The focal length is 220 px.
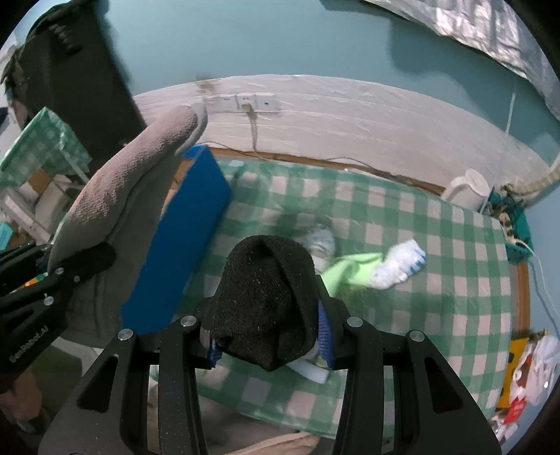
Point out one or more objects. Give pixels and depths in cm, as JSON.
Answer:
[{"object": "black sock", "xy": [266, 305], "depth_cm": 7.6}]

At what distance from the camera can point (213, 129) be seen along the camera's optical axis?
93.4 cm

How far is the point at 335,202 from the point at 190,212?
0.766 feet

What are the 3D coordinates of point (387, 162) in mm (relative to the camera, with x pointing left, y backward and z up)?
(-472, -757, 258)

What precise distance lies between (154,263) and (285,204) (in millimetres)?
229

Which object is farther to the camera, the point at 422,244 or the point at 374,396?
the point at 422,244

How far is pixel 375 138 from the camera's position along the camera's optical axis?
692mm

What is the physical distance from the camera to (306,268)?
0.090m

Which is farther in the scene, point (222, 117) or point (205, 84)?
point (222, 117)

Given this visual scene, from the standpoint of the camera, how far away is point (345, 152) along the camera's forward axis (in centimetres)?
80.3

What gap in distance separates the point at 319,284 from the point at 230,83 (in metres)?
0.850

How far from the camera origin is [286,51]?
0.525 meters

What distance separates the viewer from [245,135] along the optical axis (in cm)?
91.0

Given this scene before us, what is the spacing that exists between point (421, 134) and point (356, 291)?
0.662 metres

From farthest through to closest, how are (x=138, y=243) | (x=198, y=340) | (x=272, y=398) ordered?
(x=272, y=398) > (x=138, y=243) > (x=198, y=340)

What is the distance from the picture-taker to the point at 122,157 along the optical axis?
0.105 meters

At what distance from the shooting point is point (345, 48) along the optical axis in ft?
1.486

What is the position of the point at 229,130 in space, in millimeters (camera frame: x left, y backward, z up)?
(189, -913, 441)
